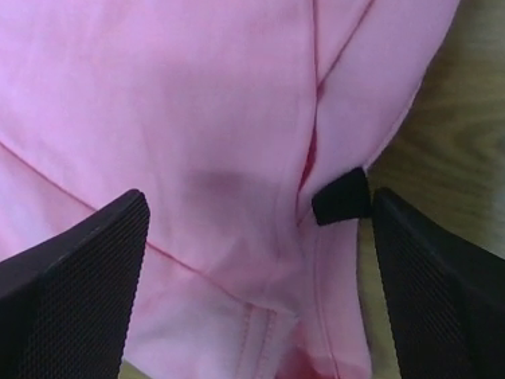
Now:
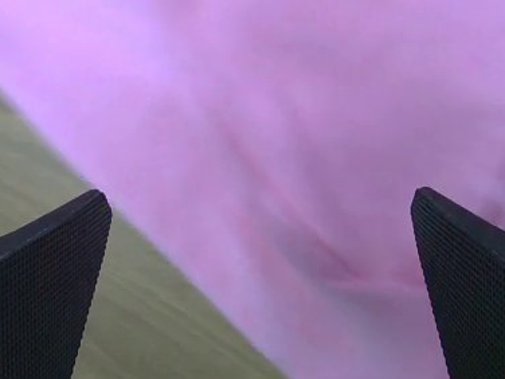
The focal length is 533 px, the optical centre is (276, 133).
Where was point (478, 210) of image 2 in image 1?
[327, 144]
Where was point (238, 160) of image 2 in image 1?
[60, 177]
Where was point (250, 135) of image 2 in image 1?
[59, 144]
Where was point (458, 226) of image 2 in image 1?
on the gripper
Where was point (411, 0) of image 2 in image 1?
out of view
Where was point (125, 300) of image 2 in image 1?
hidden
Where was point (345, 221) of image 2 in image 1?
[189, 207]
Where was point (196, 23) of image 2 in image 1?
out of view
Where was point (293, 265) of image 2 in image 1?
[157, 274]
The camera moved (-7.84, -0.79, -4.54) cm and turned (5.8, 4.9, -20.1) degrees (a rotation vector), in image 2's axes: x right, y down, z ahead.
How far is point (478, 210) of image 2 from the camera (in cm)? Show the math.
Same point in image 1: (327, 144)
Lens distortion: small
With the camera's turn undone = (327, 144) rotated by (-5.8, -4.9, 20.1) degrees = (266, 206)
Parallax in x = 266 - 478 = -212 px
Pixels from centre = 266 - 276 = -10 px
Depth = (focal length · move right - pixels from centre · move ahead) / parallax = (533 · (-7.84) - (-10) · (-4.54)) / (-212) = (-4178.72 - 45.4) / (-212) = -4224.12 / (-212) = 19.9 cm
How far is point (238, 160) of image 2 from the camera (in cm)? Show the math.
Same point in image 1: (60, 177)
Lens distortion: small
With the camera's turn undone = (60, 177) rotated by (-5.8, -4.9, 20.1) degrees = (-8, 144)
Parallax in x = -8 - 238 = -246 px
Pixels from centre = -8 - 276 = -284 px
Depth = (focal length · move right - pixels from centre · move ahead) / parallax = (533 · (-7.84) - (-284) · (-4.54)) / (-246) = (-4178.72 - 1289.36) / (-246) = -5468.08 / (-246) = 22.2 cm
